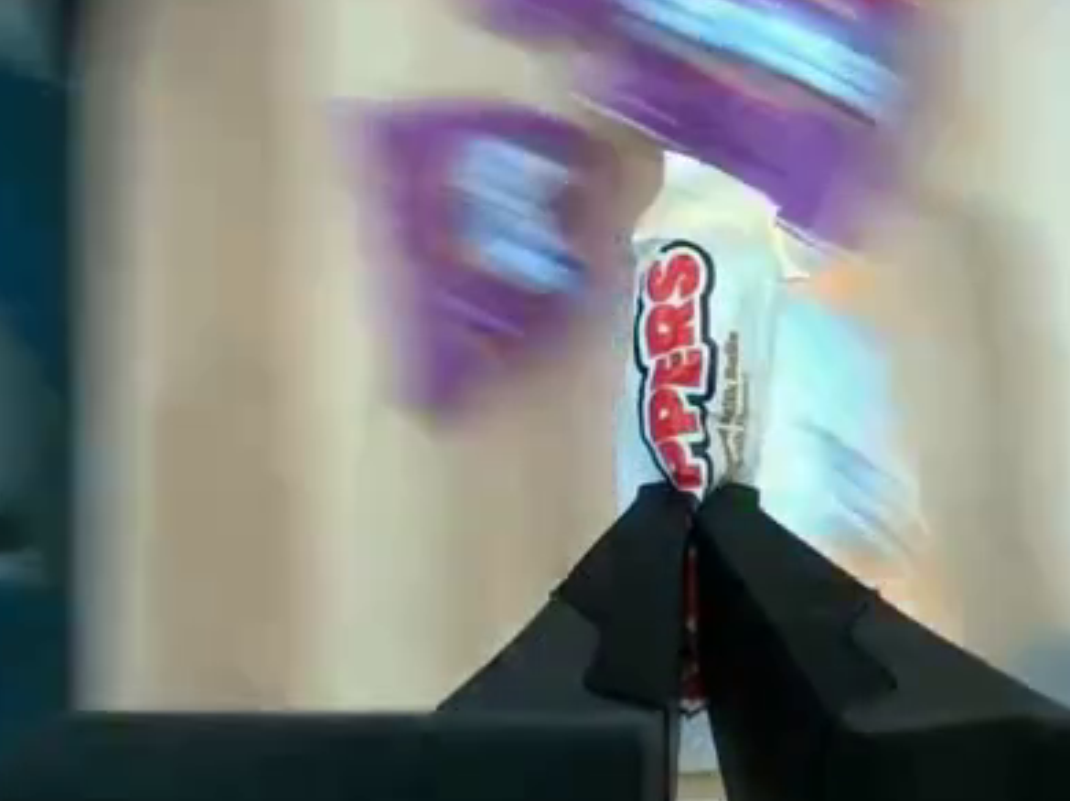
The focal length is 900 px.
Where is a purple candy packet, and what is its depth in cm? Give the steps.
Position in the image: (481, 163)
Edge pixels: (475, 102), (512, 363)
Size in the image = sqrt((512 - 475)^2 + (363 - 102)^2) = 264 px
Actual size: about 6.8 cm
Distance from the camera = focal length * actual size / size in the image = 900 * 6.8 / 264 = 23.2 cm
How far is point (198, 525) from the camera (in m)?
0.216
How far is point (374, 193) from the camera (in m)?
0.226
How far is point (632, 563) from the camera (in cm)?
8.1
